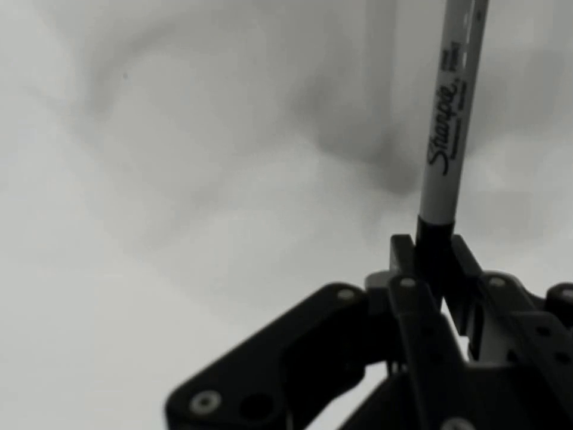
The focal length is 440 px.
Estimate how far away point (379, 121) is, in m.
0.200
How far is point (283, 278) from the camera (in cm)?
24.9
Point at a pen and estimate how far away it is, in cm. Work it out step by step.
Position in the image: (449, 119)
Edge pixels: (433, 110), (470, 116)
Size in pixels = √((470 − 433)² + (116 − 110)²) = 37 px
Actual size ≈ 1.1 cm
Distance from the camera = focal length × actual size / size in pixels = 440 × 1.1 / 37 = 13.1 cm
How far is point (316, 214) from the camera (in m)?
0.226
